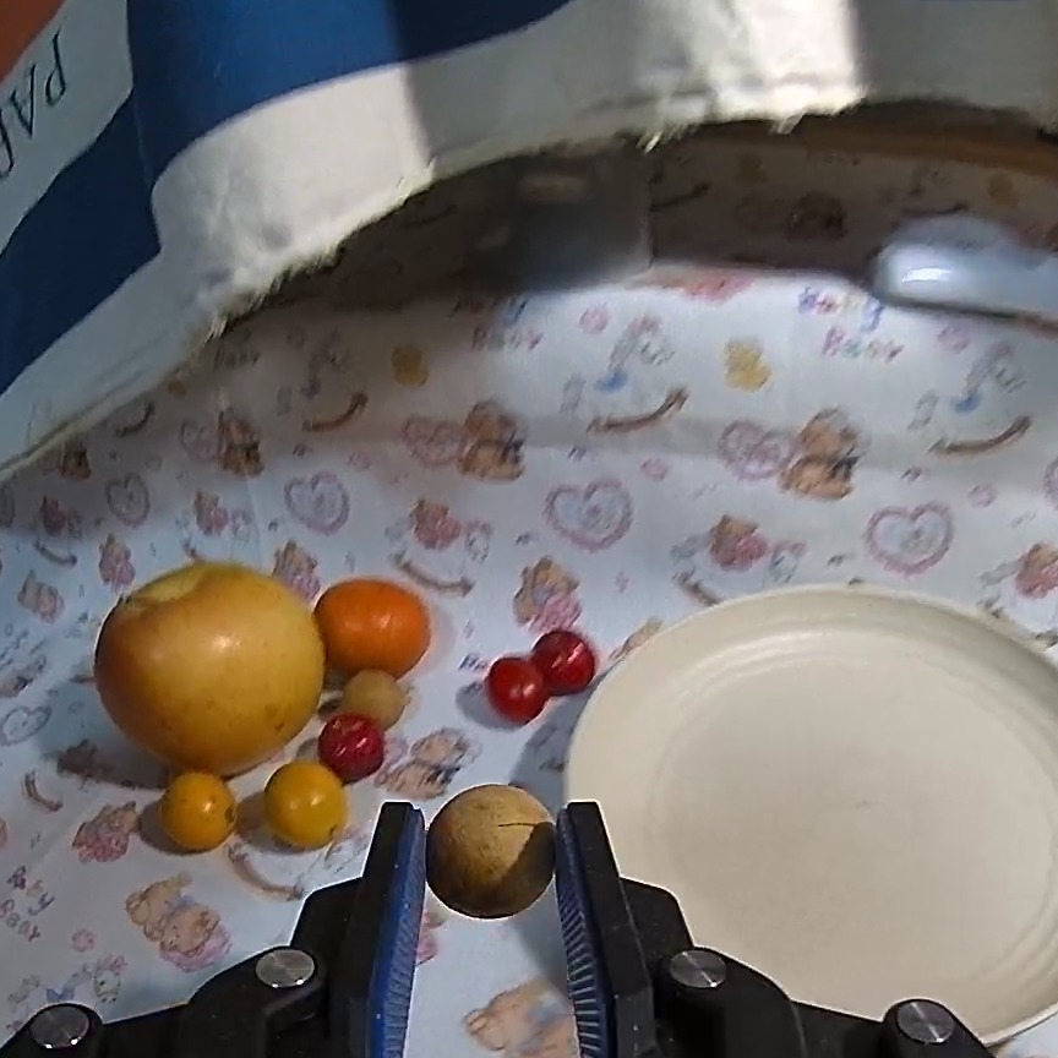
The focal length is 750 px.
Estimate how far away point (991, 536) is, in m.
0.242
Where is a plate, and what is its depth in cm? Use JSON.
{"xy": [879, 801], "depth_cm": 21.4}
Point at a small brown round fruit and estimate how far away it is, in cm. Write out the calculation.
Position in the image: (491, 840)
Edge pixels: (491, 785), (491, 917)
Apparent size = 917 - 785 = 132 px
True size ≈ 2.2 cm
Depth = focal length × true size / apparent size = 750 × 2.2 / 132 = 12.5 cm
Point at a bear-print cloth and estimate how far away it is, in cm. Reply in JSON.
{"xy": [301, 453], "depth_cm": 33.1}
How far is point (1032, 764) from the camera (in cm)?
20.8
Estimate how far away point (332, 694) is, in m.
0.315
